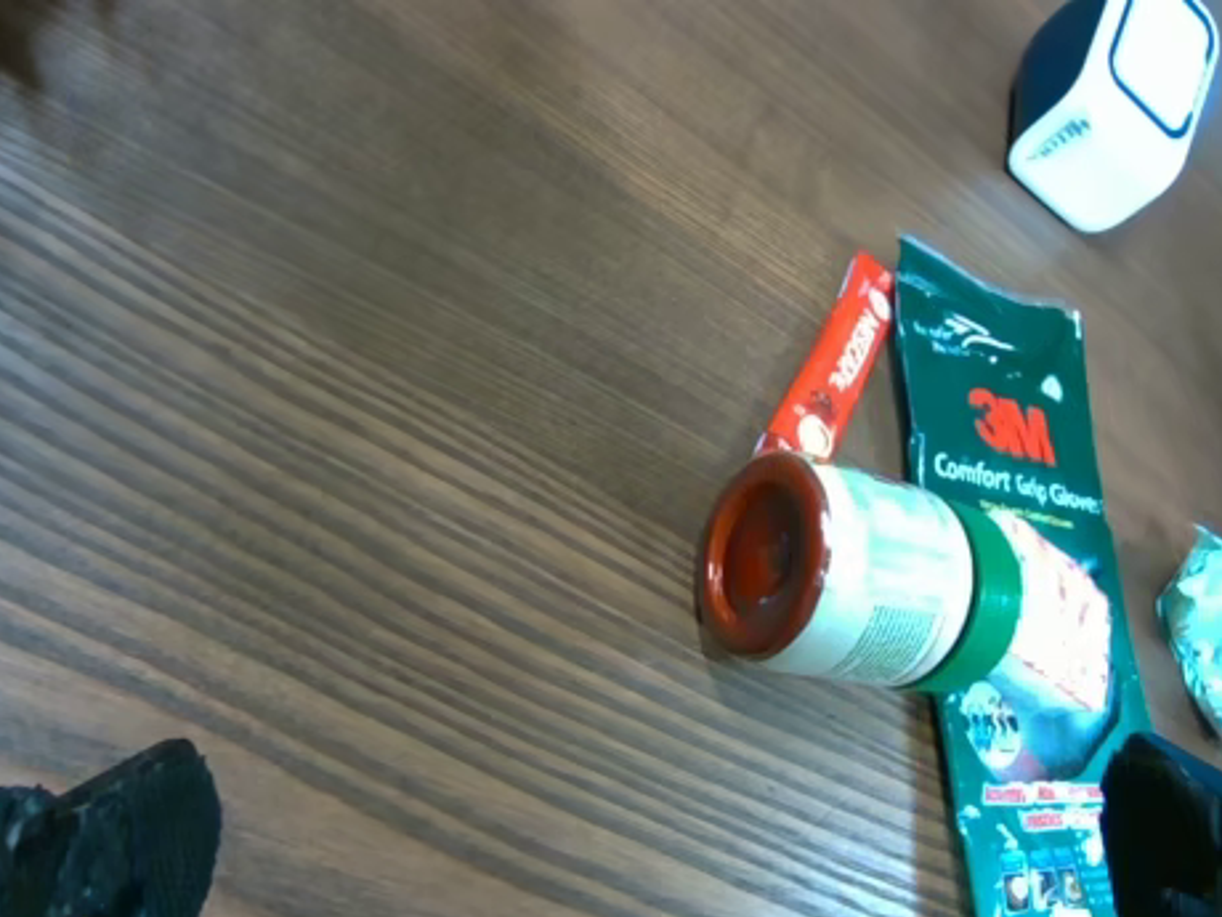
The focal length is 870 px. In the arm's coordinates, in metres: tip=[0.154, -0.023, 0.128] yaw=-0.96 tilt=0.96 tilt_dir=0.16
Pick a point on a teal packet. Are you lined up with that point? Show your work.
Teal packet: at (989, 344)
Going straight down, the gripper lands at: (344, 801)
Offset right in the picture ≈ 0.257 m
Offset up in the picture ≈ 0.202 m
Picture right, in the arm's axes = (cos(yaw), sin(yaw)) = (cos(-0.96), sin(-0.96)) = (0.574, -0.819)
Picture up, in the arm's axes = (-sin(yaw), cos(yaw)) = (0.819, 0.574)
Move = offset right × picture right + offset up × picture up = 0.257 × (0.574, -0.819) + 0.202 × (0.819, 0.574) = (0.313, -0.095) m
New position = tip + move = (0.154, -0.023) + (0.313, -0.095) = (0.467, -0.118) m
Distance to move = √(0.313² + (-0.095)²) = 0.327 m
Lined up (within 0.02 m)? 0.327 ≥ 0.02, so no
